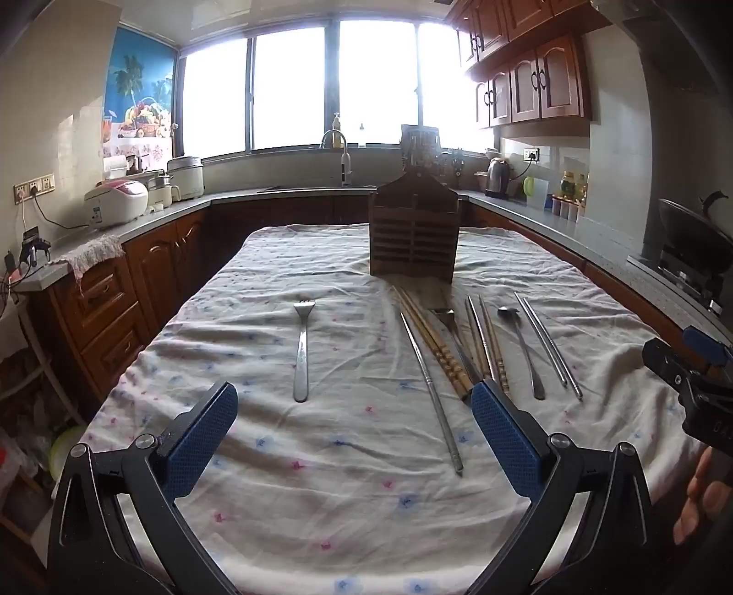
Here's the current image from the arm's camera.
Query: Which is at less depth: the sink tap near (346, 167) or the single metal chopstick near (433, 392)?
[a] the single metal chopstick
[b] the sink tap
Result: [a] the single metal chopstick
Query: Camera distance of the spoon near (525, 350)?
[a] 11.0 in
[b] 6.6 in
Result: [a] 11.0 in
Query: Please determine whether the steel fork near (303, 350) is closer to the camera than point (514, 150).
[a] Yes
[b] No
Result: [a] Yes
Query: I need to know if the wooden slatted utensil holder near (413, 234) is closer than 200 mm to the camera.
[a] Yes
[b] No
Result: [b] No
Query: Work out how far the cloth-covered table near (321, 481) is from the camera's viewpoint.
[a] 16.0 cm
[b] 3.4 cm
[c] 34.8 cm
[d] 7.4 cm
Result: [a] 16.0 cm
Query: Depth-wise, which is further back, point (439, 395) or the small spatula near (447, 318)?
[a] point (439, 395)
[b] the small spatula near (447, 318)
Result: [b] the small spatula near (447, 318)
